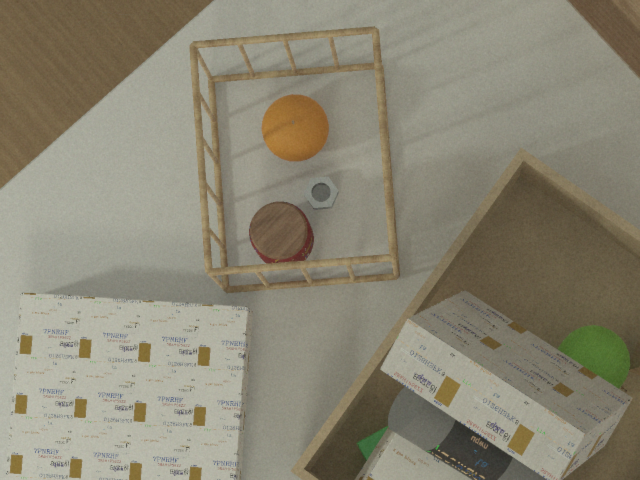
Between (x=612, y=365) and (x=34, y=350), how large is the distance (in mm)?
593

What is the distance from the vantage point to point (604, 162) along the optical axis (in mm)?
2587

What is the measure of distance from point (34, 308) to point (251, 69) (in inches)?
13.23

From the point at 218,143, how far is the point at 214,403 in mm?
284

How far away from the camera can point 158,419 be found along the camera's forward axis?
2.514 metres

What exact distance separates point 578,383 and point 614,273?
20.5 cm

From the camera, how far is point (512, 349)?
7.881 feet

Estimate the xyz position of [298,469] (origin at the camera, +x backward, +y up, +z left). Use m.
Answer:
(-2.447, -0.229, 0.021)

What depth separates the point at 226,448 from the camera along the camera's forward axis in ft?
8.226

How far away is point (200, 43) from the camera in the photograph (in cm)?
241.4

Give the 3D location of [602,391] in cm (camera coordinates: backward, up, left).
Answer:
(-241.5, -14.9, -27.9)

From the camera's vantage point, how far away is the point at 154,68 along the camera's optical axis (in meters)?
2.621

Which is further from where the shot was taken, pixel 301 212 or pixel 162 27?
pixel 162 27

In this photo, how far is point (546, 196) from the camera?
2583 mm

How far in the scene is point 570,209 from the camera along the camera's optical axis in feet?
8.419

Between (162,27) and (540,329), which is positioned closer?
(540,329)
